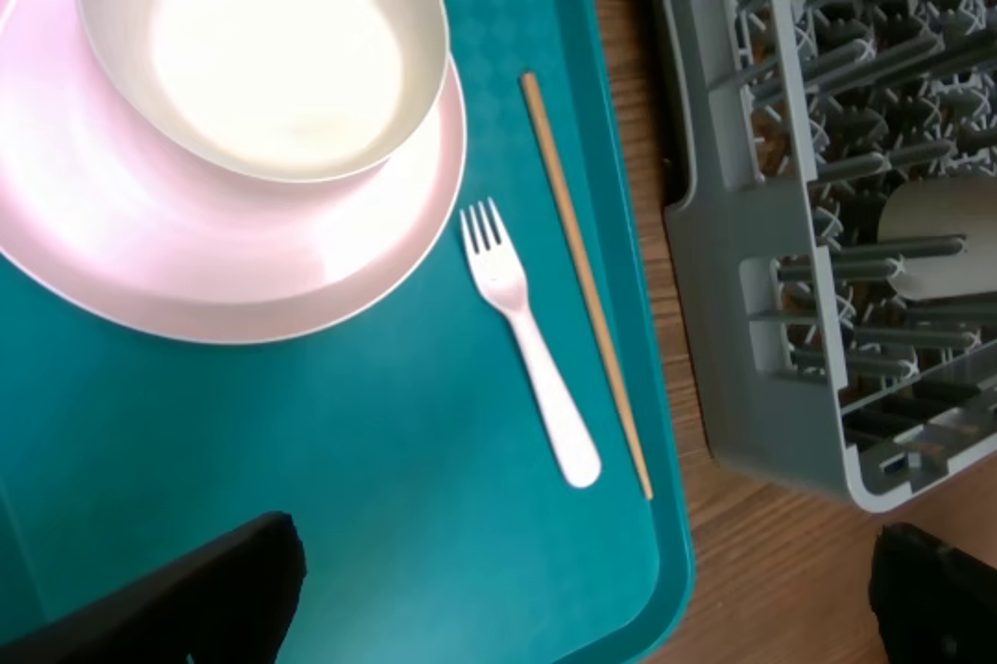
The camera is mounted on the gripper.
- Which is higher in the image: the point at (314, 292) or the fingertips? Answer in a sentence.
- The point at (314, 292) is higher in the image.
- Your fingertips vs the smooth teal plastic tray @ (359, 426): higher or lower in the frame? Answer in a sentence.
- In the frame, the fingertips appear lower than the smooth teal plastic tray @ (359, 426).
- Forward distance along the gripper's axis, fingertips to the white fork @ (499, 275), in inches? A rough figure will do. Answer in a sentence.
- For the fingertips to be even with the white fork @ (499, 275), the arm must advance 8 inches.
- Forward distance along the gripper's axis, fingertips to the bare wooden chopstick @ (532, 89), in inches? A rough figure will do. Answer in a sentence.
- For the fingertips to be even with the bare wooden chopstick @ (532, 89), the arm must advance 10 inches.
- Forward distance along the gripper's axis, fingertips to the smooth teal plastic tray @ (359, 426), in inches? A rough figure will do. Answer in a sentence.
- For the fingertips to be even with the smooth teal plastic tray @ (359, 426), the arm must advance 6 inches.
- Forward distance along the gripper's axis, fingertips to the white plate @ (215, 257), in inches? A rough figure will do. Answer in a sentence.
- For the fingertips to be even with the white plate @ (215, 257), the arm must advance 7 inches.
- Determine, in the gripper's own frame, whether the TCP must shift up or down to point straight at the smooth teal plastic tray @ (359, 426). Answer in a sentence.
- In the gripper frame, the vertical direction toward the smooth teal plastic tray @ (359, 426) is down.
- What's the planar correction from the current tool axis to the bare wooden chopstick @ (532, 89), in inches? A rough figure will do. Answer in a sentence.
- To line the gripper up with the bare wooden chopstick @ (532, 89) in its own frame, it should move 1 inch to the left and 2 inches up.
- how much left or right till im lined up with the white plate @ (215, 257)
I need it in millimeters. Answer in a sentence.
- Centering the tool tip on the white plate @ (215, 257) calls for a sideways translation of 156 millimeters to the left.
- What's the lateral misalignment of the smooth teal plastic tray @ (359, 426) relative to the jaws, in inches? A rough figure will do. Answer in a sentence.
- The lateral offset of the smooth teal plastic tray @ (359, 426) from the gripper fingertips is 4 inches to the left.
